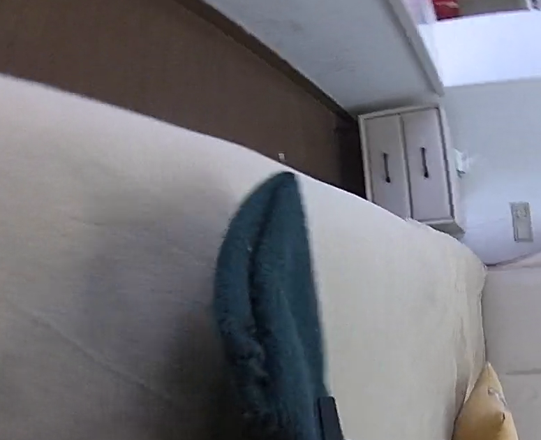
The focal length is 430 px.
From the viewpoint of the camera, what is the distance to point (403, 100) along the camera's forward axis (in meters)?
1.793

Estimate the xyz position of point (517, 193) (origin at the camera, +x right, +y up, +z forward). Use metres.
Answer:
(1.147, 0.164, 1.785)

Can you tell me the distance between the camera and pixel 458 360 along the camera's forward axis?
28.85 inches

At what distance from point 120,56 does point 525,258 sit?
185.6cm

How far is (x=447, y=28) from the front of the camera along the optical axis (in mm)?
1818

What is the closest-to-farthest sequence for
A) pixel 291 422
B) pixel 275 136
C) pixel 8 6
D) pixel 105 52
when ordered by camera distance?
pixel 291 422 → pixel 8 6 → pixel 105 52 → pixel 275 136

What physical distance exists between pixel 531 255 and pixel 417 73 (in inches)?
40.09

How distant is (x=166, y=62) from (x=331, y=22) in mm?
549

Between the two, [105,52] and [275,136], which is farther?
[275,136]

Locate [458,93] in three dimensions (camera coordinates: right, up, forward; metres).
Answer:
(0.825, 0.595, 1.751)

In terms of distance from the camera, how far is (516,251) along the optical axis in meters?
1.822

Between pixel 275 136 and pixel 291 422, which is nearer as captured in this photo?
pixel 291 422

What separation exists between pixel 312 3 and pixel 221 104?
0.407m

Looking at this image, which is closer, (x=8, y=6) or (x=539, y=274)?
(x=8, y=6)

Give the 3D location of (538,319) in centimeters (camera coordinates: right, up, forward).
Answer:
(120.5, -40.3, 162.7)

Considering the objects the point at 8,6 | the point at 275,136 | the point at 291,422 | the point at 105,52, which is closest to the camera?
the point at 291,422

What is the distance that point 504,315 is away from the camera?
5.569 feet

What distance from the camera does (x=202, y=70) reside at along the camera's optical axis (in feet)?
3.778

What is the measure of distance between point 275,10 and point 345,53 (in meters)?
0.363

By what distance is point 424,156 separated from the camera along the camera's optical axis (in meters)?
1.709

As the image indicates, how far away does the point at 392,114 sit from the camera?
1.811 metres

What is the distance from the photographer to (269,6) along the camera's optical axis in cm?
116.2

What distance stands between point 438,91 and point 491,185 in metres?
0.520
